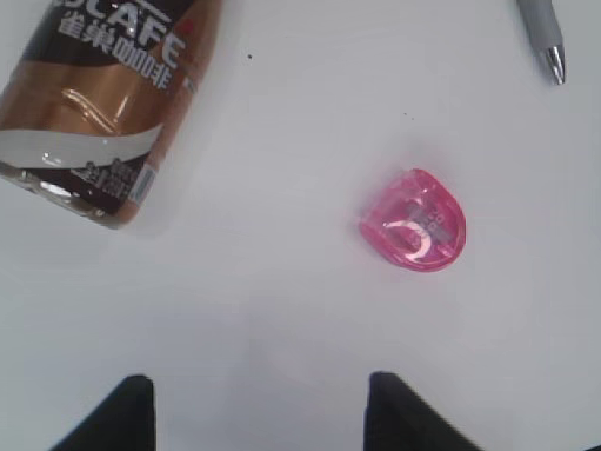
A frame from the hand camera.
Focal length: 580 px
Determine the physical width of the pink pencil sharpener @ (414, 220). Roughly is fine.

4 centimetres.

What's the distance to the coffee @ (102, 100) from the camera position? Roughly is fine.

18 centimetres.

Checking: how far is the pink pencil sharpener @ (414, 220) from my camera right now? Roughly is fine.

24 centimetres.

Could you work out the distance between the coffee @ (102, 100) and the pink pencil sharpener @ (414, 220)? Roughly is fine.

13 centimetres.

